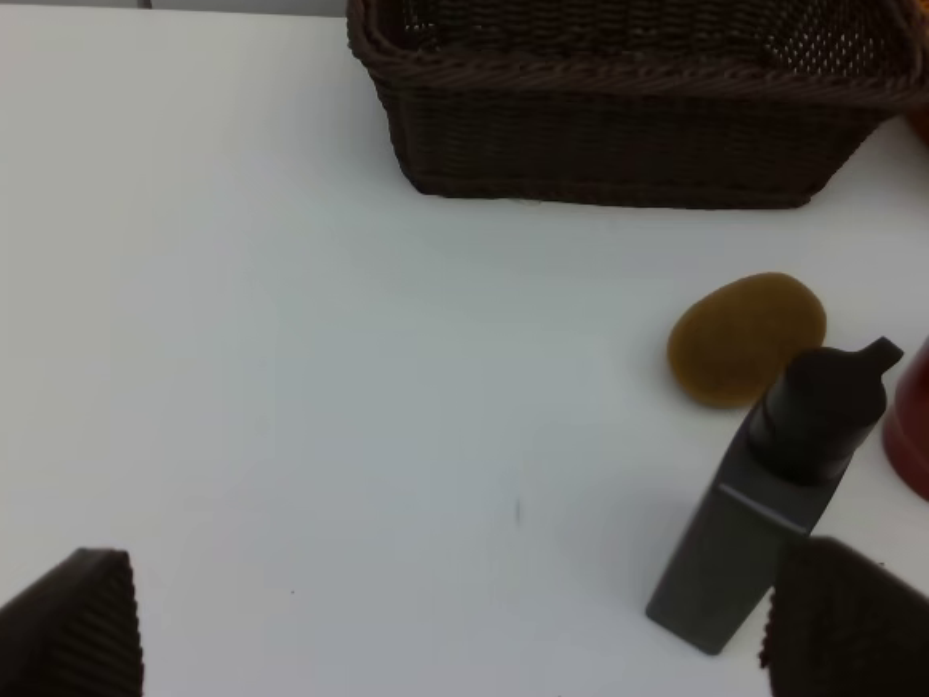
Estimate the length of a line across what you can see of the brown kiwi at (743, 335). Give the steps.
Physical size ≈ 7.9 cm
Edges: (681, 390), (801, 285)
Size in pixels = sqrt((801 - 681)^2 + (390 - 285)^2) = 159 px
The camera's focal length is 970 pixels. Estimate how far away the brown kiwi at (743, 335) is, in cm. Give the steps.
Distance from the camera = focal length * physical size / size in pixels = 970 * 7.9 / 159 = 48.2 cm
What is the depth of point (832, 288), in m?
0.582
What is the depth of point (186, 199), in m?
0.605
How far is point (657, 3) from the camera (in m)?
0.700
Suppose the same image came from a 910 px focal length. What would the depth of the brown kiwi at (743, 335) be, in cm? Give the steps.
Distance from the camera = focal length * physical size / size in pixels = 910 * 7.9 / 159 = 45.2 cm
